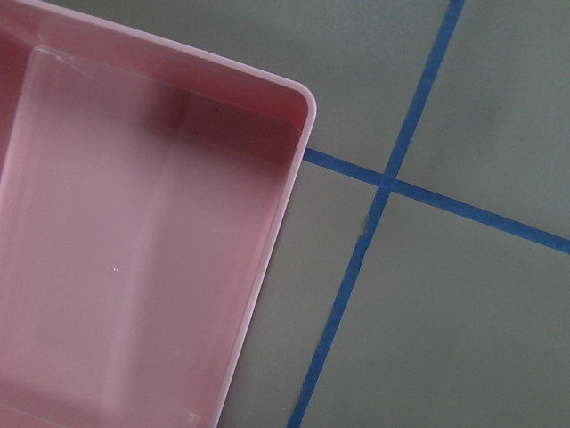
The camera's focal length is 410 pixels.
### Are the camera and the spot at 62,239 separated by more than 40 cm? Reply YES or NO.
NO

### What is the Euclidean distance between the spot at 389,214 and the spot at 254,54?
16.1 cm

### Give me the range from the camera to the spot at 254,54.
31.4 cm

